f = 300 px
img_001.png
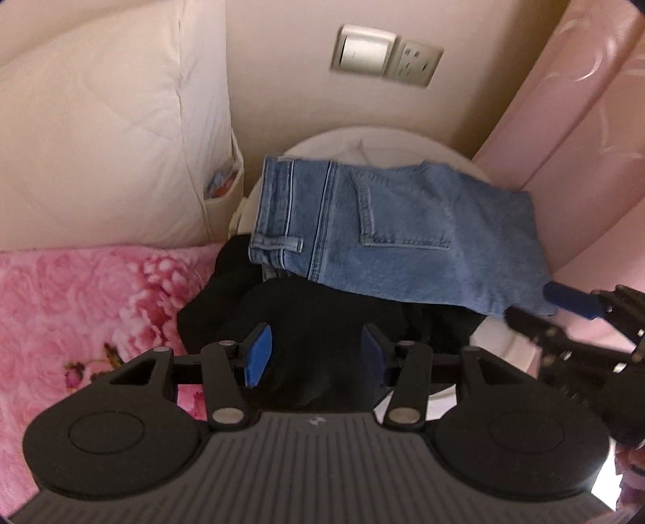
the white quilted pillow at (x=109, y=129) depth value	24.4 cm.
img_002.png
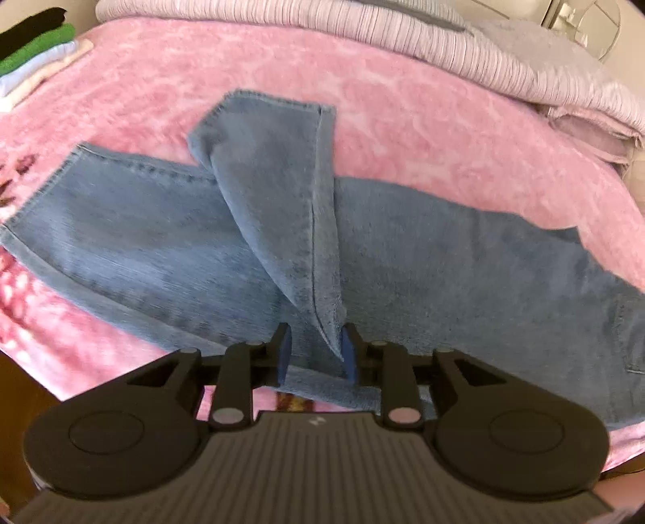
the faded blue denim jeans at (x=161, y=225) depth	24.0 cm.
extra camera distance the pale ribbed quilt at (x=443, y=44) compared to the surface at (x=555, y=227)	17.0 cm.
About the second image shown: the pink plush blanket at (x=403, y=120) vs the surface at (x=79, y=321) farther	The pink plush blanket at (x=403, y=120).
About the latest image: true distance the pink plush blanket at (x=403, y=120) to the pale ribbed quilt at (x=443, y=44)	36.4 cm.
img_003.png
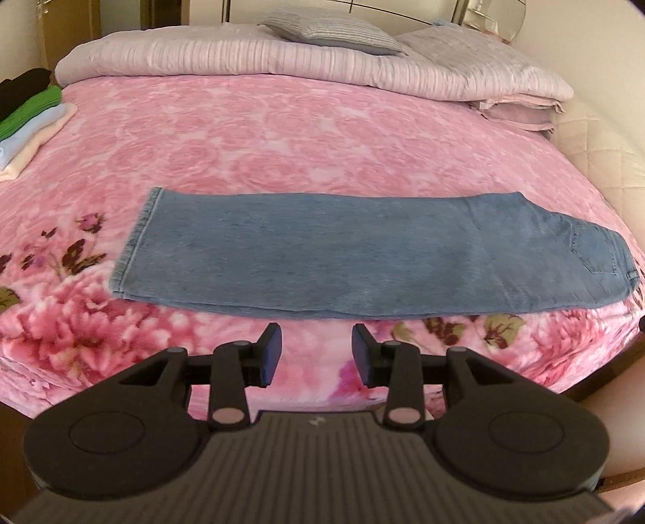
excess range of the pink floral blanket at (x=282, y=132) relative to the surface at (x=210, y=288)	25.7 cm.
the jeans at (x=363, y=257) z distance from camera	34.0 cm.
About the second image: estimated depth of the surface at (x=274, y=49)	50.3 cm.
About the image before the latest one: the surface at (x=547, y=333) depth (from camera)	24.6 cm.
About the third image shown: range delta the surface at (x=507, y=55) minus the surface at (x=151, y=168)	35.7 cm.
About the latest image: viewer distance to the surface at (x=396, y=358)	9.0 cm.
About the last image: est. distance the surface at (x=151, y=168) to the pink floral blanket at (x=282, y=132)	25.6 cm.
